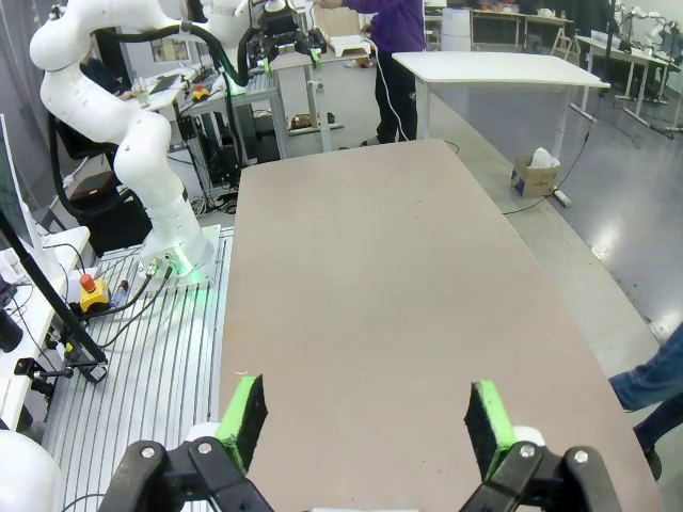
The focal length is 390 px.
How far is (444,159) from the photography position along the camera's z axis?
0.99m

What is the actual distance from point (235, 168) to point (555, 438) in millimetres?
2667

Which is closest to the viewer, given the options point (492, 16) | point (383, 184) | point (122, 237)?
point (383, 184)

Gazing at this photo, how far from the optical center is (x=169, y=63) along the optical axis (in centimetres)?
295.4

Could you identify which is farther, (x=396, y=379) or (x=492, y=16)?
(x=492, y=16)

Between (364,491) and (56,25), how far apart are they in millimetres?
965

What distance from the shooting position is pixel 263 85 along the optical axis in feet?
7.24

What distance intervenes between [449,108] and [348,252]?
135.84 inches

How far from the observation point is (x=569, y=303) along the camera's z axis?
168.3cm

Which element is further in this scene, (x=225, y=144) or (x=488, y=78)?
(x=225, y=144)

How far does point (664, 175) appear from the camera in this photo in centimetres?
243.9

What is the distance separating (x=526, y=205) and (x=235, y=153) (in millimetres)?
2065

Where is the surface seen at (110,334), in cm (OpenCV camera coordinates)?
(-58.6, 16.3, 83.8)

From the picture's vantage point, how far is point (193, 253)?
37.12 inches

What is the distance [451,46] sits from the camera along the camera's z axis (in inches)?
173.02

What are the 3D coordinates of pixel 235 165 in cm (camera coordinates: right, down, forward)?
(-78.1, -76.6, 266.2)

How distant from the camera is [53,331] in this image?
0.84 meters

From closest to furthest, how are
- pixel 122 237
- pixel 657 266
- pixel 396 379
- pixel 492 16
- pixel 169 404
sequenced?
pixel 396 379
pixel 169 404
pixel 657 266
pixel 122 237
pixel 492 16

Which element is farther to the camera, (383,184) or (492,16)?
(492,16)

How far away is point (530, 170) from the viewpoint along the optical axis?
2.17m

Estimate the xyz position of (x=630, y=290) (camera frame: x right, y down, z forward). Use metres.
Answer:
(1.581, 0.112, 1.676)

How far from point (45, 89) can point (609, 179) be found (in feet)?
10.88

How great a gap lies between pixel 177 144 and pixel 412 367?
2418mm
